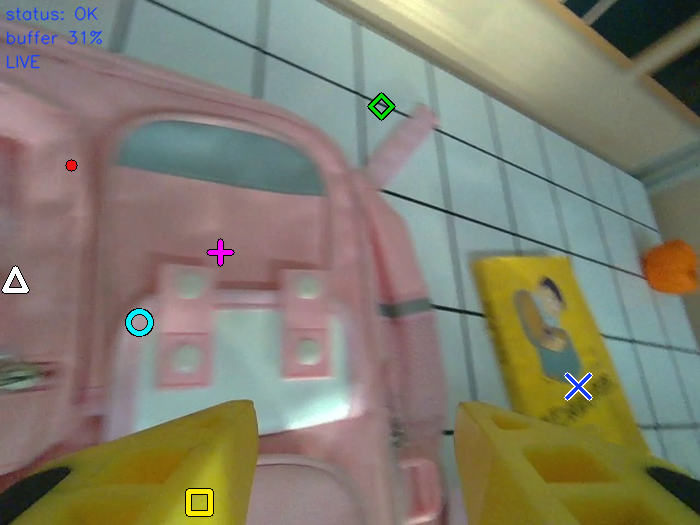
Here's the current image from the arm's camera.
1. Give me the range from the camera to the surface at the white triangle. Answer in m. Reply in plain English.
Around 0.167 m.
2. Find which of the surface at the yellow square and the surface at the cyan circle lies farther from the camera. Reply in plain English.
I'd go with the surface at the cyan circle.
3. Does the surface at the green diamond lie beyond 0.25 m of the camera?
Yep.
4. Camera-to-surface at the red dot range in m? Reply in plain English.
It's 0.187 m away.
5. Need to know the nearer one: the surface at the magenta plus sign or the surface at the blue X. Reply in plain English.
It's the surface at the magenta plus sign.
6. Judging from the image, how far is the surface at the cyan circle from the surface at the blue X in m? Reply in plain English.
They're about 0.394 m apart.
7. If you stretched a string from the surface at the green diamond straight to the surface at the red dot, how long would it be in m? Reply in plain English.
Straight line: 0.301 m.
